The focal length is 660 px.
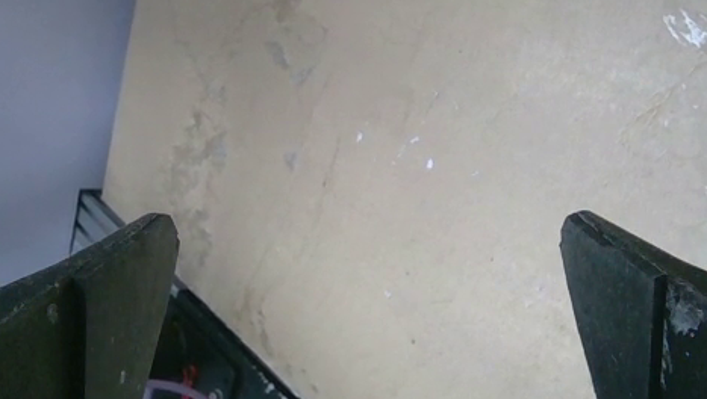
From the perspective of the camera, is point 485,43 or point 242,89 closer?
point 485,43

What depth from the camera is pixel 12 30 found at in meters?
0.713

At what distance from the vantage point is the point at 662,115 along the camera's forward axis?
13.02 inches

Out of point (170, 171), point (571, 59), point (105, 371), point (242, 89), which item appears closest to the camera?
point (105, 371)

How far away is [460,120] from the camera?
0.425 metres

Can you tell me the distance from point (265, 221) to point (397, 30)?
0.702 feet

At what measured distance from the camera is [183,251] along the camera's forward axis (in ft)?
2.250

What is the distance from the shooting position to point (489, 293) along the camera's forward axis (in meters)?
0.414

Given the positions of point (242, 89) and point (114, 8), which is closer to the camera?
point (242, 89)

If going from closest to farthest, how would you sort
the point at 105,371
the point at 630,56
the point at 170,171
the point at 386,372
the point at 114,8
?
the point at 105,371, the point at 630,56, the point at 386,372, the point at 170,171, the point at 114,8

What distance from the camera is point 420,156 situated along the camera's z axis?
45.1 cm

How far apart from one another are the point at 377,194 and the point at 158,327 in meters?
0.346

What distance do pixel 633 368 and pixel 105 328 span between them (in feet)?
0.293

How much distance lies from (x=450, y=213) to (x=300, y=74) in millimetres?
190

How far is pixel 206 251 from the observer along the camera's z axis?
653mm

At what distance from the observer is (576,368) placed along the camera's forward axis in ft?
1.225

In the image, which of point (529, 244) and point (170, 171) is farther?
point (170, 171)

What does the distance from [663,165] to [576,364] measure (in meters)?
0.124

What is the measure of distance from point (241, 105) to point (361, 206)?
0.179 metres

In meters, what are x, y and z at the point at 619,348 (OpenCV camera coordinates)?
(0.047, 0.026, 0.116)

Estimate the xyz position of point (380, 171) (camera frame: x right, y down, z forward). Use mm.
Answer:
(20, -21, 479)

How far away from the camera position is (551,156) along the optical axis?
37.8cm

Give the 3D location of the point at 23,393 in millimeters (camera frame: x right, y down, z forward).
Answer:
(-43, 25, 88)
